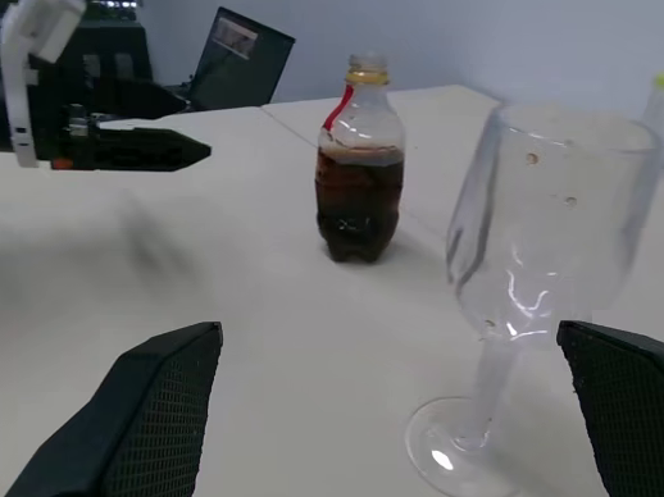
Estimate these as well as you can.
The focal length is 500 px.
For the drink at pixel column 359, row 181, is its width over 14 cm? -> no
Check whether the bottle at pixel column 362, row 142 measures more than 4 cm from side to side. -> yes
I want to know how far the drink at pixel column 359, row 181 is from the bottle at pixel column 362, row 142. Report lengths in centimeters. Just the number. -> 2.8
